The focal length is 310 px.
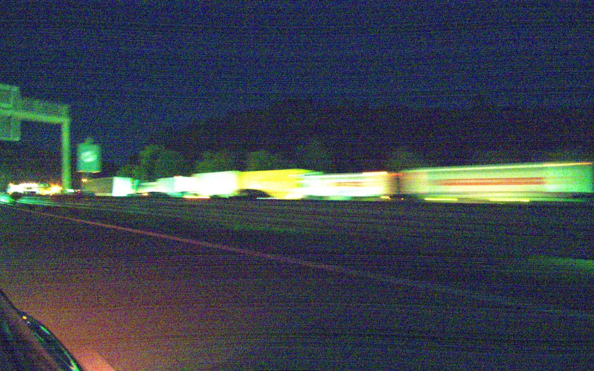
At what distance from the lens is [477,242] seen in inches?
214

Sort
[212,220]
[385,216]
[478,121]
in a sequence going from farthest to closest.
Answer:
[478,121]
[212,220]
[385,216]

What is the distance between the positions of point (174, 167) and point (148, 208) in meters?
51.9

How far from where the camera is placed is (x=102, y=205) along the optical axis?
56.8ft

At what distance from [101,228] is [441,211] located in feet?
39.3

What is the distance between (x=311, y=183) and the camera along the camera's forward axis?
22.5 metres

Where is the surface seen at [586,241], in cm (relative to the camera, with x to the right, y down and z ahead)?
(431, 82, 453)

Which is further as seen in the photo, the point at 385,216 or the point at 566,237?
the point at 385,216

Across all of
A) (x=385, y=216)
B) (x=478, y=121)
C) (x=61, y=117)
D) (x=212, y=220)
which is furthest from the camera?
(x=478, y=121)

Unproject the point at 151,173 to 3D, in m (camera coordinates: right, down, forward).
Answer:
(-30.82, -2.31, 67.41)

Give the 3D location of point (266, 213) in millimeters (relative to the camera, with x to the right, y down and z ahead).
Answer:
(-737, 802, 8871)

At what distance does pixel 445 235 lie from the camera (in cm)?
575

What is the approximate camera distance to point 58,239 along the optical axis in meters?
9.51

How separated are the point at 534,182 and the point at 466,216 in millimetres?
11745

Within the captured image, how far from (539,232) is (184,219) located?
37.0 ft

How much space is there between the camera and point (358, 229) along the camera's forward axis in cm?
704

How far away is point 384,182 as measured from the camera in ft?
65.9

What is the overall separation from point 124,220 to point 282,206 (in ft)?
35.4

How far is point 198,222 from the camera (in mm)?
12340

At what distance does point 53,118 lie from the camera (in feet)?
83.9

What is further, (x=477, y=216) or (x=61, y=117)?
(x=61, y=117)

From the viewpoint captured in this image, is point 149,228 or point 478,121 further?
point 478,121

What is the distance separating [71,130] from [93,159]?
2.27 m
